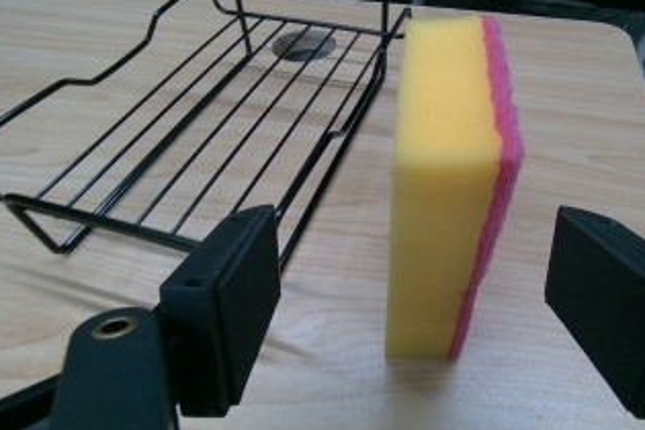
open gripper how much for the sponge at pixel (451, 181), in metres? ~0.027 metres
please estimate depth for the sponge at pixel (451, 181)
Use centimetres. ~10.4 centimetres
